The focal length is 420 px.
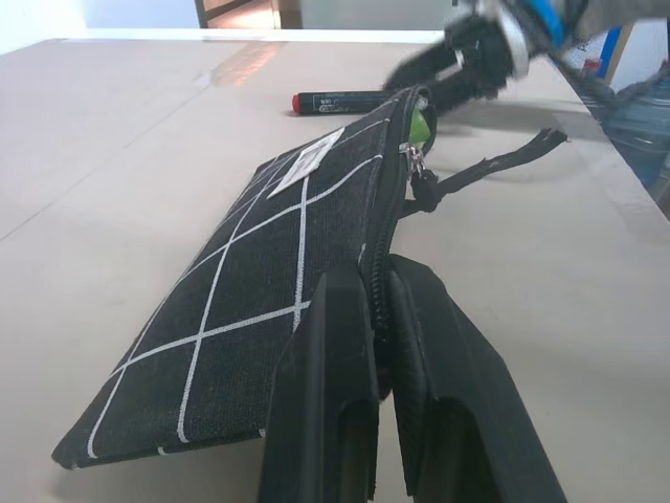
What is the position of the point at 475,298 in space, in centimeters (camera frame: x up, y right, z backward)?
(-2.3, 6.7, -20.0)

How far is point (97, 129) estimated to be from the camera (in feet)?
1.304

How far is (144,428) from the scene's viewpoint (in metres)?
0.120

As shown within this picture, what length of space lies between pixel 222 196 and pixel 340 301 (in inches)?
9.26

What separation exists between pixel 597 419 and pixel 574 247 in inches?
4.15

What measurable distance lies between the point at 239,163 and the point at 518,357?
24.6 centimetres

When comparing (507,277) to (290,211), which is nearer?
(290,211)

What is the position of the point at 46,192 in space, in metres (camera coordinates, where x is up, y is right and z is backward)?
(0.045, -0.222, -0.310)

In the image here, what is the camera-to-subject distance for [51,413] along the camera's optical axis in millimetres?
166

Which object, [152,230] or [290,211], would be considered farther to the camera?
[152,230]

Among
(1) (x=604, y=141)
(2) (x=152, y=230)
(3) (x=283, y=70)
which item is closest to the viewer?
(2) (x=152, y=230)

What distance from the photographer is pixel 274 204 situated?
0.561 feet

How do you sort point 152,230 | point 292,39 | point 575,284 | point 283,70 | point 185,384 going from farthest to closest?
point 292,39
point 283,70
point 152,230
point 575,284
point 185,384

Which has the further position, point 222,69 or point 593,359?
point 222,69

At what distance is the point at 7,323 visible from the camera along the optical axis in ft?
0.676

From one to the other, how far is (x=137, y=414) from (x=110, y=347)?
0.079 m

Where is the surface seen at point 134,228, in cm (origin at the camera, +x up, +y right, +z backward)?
(1.4, -13.1, -26.4)

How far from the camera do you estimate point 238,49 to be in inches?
23.75

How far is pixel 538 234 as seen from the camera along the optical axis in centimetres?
23.6

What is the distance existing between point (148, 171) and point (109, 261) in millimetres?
111

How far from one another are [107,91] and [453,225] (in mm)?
454

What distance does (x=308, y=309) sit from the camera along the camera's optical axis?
0.240 feet

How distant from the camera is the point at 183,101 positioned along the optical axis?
0.443 meters
